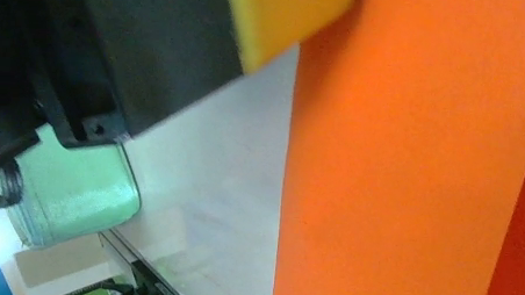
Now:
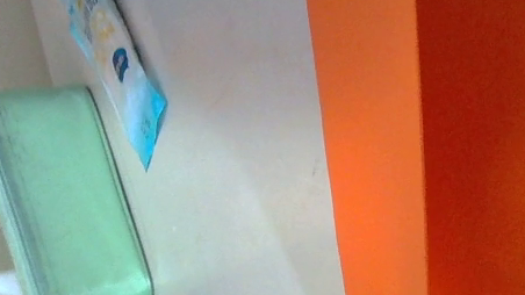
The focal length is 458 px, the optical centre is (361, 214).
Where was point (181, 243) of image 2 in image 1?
[164, 138]
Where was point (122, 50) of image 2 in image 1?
out of view
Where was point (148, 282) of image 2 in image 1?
[134, 191]
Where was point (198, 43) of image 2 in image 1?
out of view
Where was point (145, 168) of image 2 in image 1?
hidden
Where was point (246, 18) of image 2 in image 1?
out of view
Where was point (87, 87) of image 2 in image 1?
out of view
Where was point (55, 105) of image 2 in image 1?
out of view
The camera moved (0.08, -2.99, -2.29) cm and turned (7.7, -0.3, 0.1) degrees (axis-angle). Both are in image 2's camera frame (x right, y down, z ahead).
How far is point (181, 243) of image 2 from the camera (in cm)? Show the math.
Match in image 1: (164, 138)
Lens distortion: small
Corrected for the turn = (164, 138) rotated by (-7.7, 0.3, -0.1) degrees = (169, 201)
Parallax in y = 201 - 243 = -42 px
Pixels from centre = 201 - 214 = -13 px
Depth = (focal length * move down - pixels from centre * move ahead) / parallax = (458 * (-2.99) - (-13) * (-2.29)) / (-42) = (-1369.42 - 29.77) / (-42) = -1399.19 / (-42) = 33.3 cm
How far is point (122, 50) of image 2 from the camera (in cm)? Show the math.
Match in image 1: out of view, so can't triangulate
Estimated depth ~ 29.1 cm
